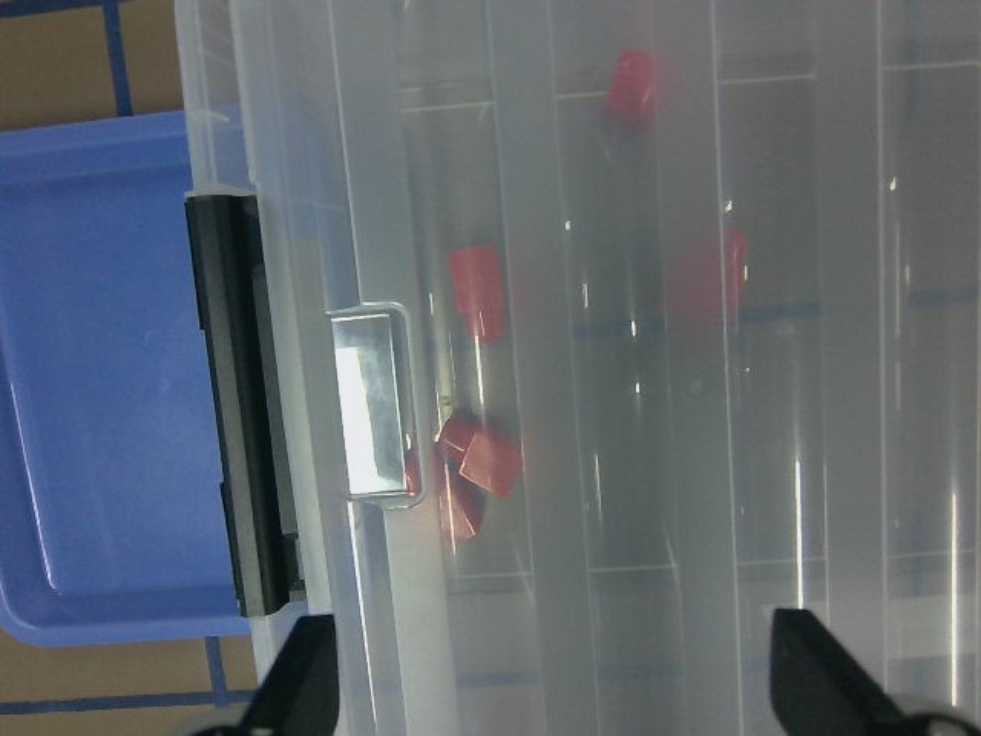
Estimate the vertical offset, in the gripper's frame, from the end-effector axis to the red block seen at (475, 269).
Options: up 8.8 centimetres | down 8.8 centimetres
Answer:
up 8.8 centimetres
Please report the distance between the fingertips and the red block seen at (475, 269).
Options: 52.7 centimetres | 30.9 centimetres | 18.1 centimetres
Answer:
30.9 centimetres
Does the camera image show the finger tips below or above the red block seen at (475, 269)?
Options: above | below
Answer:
below
